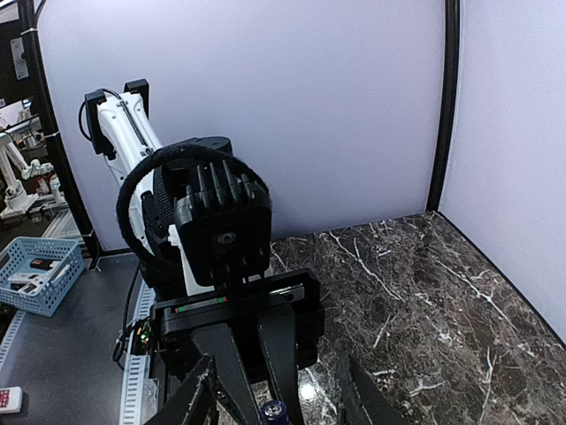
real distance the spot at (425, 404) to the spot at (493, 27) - 78.6 centimetres
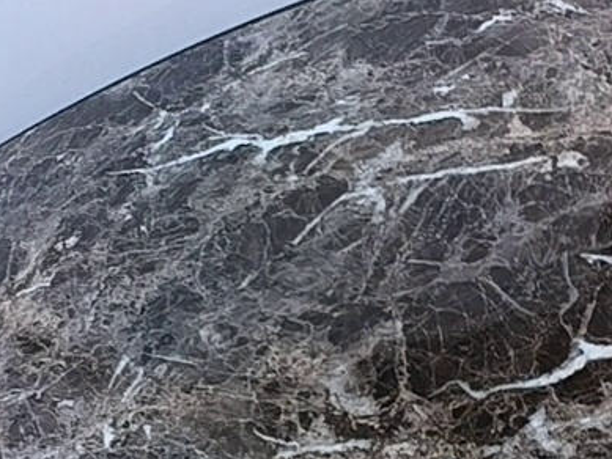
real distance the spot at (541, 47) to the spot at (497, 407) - 21.9 centimetres
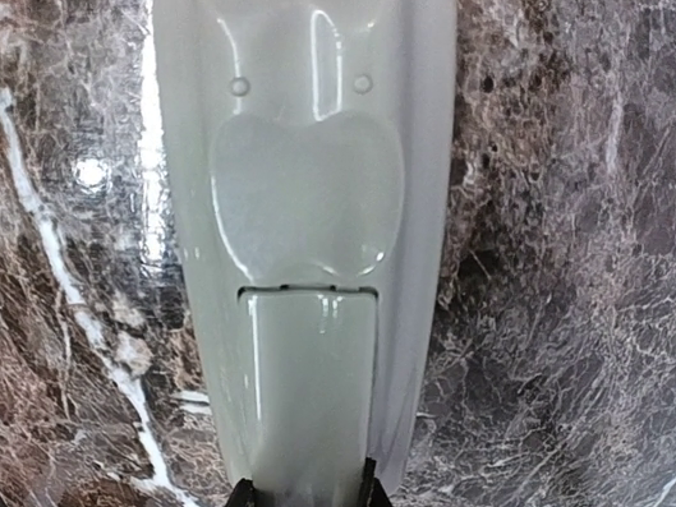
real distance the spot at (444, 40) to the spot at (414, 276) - 4.3 centimetres
